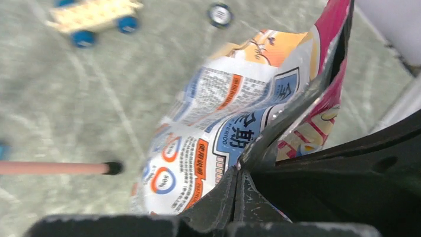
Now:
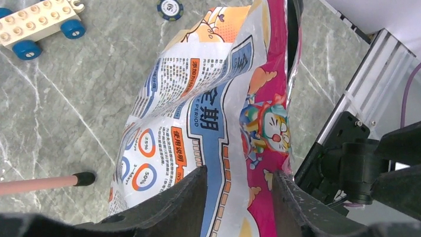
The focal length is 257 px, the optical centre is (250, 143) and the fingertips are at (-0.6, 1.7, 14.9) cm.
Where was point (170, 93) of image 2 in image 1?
[206, 103]
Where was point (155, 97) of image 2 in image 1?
[192, 104]
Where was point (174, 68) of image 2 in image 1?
[215, 79]
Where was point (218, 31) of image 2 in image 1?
[266, 53]
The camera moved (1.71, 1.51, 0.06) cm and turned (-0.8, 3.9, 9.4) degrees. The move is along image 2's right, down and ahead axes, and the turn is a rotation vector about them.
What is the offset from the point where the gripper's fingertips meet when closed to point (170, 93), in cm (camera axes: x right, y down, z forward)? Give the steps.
In image 1: (206, 103)
Lens distortion: small
Corrected for the turn = (206, 103) rotated by (0.8, -3.9, -9.4) degrees = (181, 108)
Shift in y = 108 - 93 = 15 px
Pixels from centre = 108 - 143 = -35 px
Depth = (focal length * move down - pixels from centre * move ahead) / shift = (257 * 1.51 - (-35) * 0.06) / 15 = (388.07 - (-2.1)) / 15 = 390.17 / 15 = 26.0 cm
Right of the camera = (x - centre x) * depth / focal length = (170 - 250) * 26.0 / 257 = -8.1 cm
Down from the camera = (y - centre y) * depth / focal length = (93 - 143) * 26.0 / 257 = -5.1 cm
From the fingertips = (right, down, depth) - fingertips = (-8.1, -5.1, 26.0) - (-0.6, 1.7, 14.9) = (-7.5, -6.8, 11.1) cm
Between the fingers? no
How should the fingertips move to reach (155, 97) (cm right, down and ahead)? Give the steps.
In image 1: (192, 104)
Lens distortion: small
Corrected for the turn = (192, 104) rotated by (0.8, -3.9, -9.4) degrees = (167, 111)
Shift in y = 111 - 97 = 14 px
Pixels from centre = 111 - 143 = -32 px
Depth = (focal length * move down - pixels from centre * move ahead) / shift = (257 * 1.51 - (-32) * 0.06) / 14 = (388.07 - (-1.92)) / 14 = 389.99 / 14 = 27.9 cm
Right of the camera = (x - centre x) * depth / focal length = (155 - 250) * 27.9 / 257 = -10.3 cm
Down from the camera = (y - centre y) * depth / focal length = (97 - 143) * 27.9 / 257 = -5.0 cm
From the fingertips = (right, down, depth) - fingertips = (-10.3, -5.0, 27.9) - (-0.6, 1.7, 14.9) = (-9.7, -6.7, 13.0) cm
Between the fingers? no
